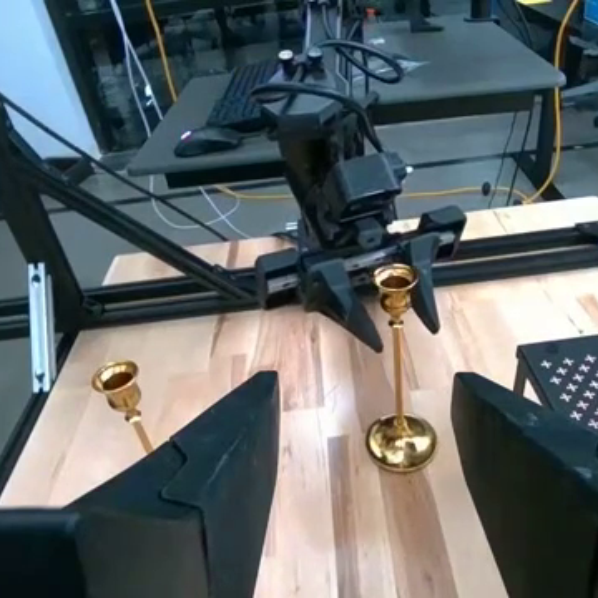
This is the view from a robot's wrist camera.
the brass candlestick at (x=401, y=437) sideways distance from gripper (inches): right: 2.4
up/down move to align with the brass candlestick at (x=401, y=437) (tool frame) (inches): down: 9.5
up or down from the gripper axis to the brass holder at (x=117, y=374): down
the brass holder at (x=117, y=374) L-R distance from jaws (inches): left: 6.4
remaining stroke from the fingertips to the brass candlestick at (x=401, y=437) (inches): 13.0
